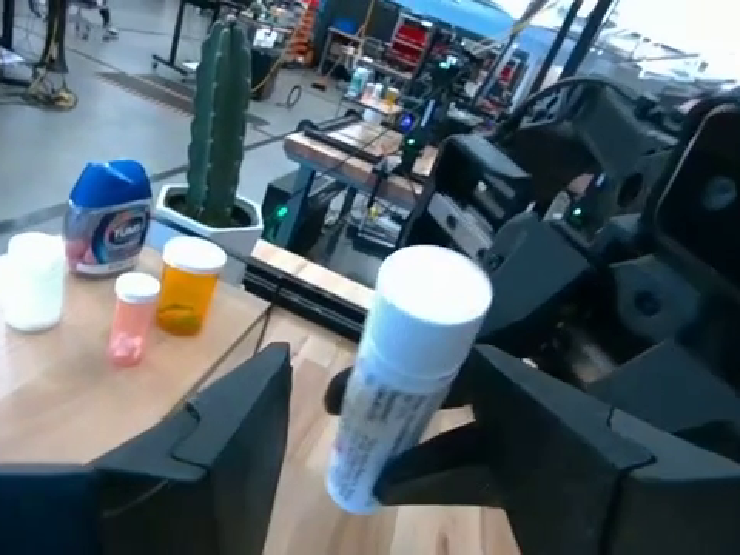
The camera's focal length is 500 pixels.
Q: distance from fingertips to the pinkish bottle at <136, 285>?
A: 26.0 cm
Q: Give the distance from the end effector fingertips to the white jar at <34, 259>.
A: 29.7 cm
Q: How far do the fingertips need to slide left or right to match up with the white cap at <195, 255>?
A: Left by 12.2 cm
Q: What distance along the pointing axis separates the jaws from the white cap at <195, 255>?
A: 25.9 cm
